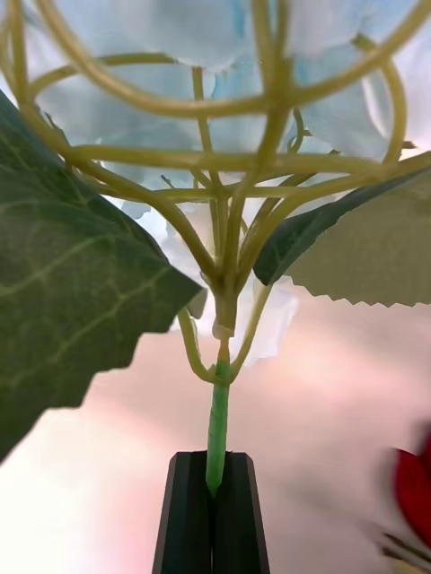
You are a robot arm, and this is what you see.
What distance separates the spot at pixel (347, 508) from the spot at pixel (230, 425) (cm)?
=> Somewhere around 7.7 cm.
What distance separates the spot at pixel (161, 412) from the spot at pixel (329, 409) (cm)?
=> Somewhere around 8.8 cm.
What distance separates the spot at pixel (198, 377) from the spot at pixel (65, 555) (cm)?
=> Somewhere around 13.9 cm.
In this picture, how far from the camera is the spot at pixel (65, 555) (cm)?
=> Depth: 20.5 cm.
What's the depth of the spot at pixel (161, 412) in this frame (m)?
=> Depth: 0.188 m.
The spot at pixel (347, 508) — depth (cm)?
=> Looks like 18.5 cm.
